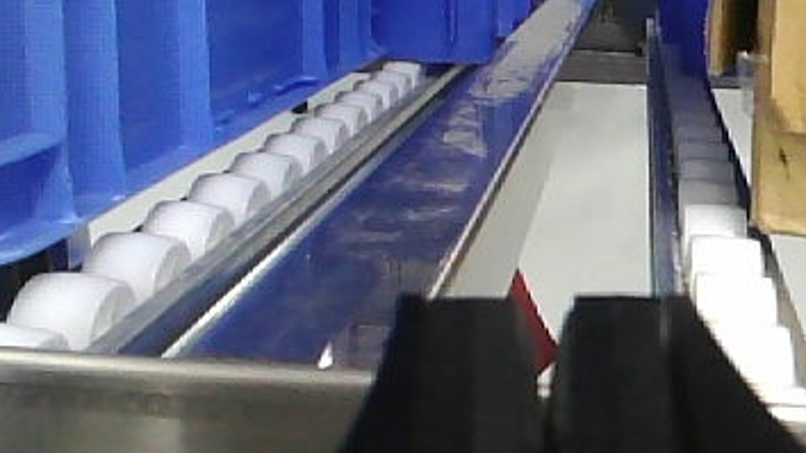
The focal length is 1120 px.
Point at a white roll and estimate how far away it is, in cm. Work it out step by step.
Pixel: (76, 303)
Opposite edges: (25, 284), (115, 322)
Apparent size = sqrt((115 - 25)^2 + (322 - 284)^2) = 98 px
Physical size ≈ 2.6 cm
Distance from the camera = focal length * physical size / apparent size = 1120 * 2.6 / 98 = 29.7 cm
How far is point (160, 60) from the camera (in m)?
0.362
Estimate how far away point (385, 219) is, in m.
0.378
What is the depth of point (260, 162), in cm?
42.3
